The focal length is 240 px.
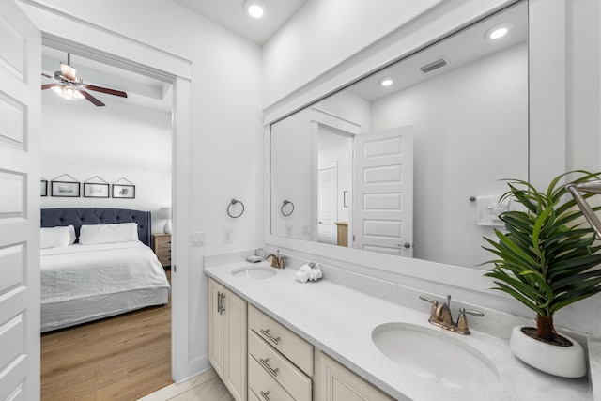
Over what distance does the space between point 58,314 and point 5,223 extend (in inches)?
84.4

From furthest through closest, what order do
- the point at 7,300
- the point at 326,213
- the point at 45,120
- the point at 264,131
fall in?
the point at 45,120 → the point at 264,131 → the point at 326,213 → the point at 7,300

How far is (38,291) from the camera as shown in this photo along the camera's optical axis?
127 cm

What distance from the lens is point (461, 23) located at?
102cm

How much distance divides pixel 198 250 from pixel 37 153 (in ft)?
3.46

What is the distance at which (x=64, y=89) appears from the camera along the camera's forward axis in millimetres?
2771

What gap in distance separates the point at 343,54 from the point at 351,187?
0.83 meters

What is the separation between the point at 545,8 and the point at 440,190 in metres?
0.71

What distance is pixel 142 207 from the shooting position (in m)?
4.77

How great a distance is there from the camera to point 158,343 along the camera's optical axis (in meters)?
2.31

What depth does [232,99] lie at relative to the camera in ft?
6.78

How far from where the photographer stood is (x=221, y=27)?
2.01 m

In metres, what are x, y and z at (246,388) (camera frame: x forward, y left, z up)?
(1.40, 0.31, -1.09)

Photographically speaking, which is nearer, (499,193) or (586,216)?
(586,216)

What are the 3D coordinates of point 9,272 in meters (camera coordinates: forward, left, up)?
(1.08, 1.29, -0.32)

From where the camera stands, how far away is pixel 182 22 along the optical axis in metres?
1.82

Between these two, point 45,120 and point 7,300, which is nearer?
point 7,300

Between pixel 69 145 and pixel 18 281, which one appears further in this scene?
pixel 69 145

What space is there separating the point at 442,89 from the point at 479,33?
232mm

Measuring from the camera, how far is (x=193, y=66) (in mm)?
1869

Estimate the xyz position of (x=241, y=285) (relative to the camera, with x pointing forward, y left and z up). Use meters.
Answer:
(1.49, 0.36, -0.52)

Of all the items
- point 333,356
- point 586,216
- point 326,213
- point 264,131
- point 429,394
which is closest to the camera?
point 586,216

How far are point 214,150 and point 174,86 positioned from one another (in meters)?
0.53
